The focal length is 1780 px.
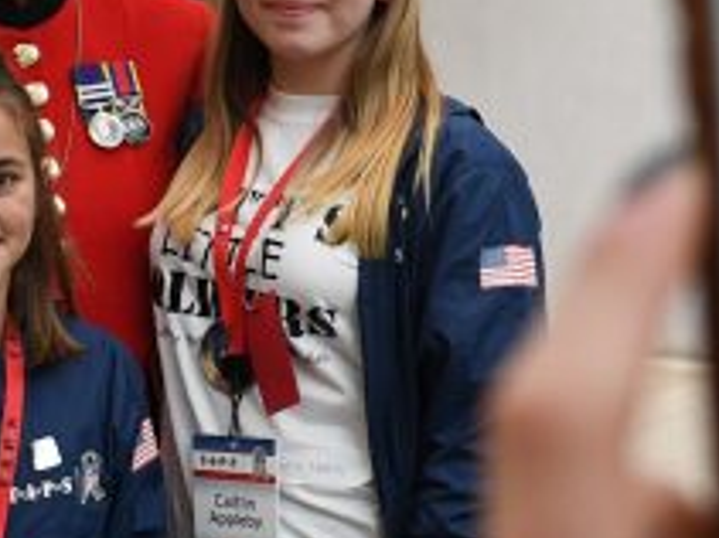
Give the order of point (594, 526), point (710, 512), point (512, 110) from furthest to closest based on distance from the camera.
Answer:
1. point (512, 110)
2. point (710, 512)
3. point (594, 526)

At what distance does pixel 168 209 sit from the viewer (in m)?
2.34

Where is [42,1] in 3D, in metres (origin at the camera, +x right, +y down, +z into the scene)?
(-0.45, -0.38, 2.57)

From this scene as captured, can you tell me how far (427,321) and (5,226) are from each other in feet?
1.75

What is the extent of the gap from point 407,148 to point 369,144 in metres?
0.05

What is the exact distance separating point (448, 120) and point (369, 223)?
8.6 inches

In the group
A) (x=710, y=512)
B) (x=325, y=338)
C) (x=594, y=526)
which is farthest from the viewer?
(x=325, y=338)

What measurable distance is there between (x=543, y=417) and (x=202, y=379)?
1895mm

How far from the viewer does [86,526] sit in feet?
7.29

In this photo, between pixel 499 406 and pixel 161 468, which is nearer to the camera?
pixel 499 406

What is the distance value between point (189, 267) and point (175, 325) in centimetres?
8

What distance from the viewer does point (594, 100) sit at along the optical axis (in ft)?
21.9

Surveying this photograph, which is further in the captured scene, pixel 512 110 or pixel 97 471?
pixel 512 110

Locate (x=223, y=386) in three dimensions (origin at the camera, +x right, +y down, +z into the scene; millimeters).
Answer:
(-176, 152, 2294)

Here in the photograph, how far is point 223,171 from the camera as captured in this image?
2.34 metres

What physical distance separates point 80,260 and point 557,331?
2.03 metres

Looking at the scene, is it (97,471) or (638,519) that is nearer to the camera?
(638,519)

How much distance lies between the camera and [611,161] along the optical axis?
261 inches

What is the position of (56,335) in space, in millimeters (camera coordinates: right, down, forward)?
(-383, 84, 2246)

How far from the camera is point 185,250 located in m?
2.31

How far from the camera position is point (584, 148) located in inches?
265

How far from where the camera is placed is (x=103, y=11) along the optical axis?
2615 millimetres

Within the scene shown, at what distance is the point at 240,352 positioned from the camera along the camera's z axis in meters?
2.26
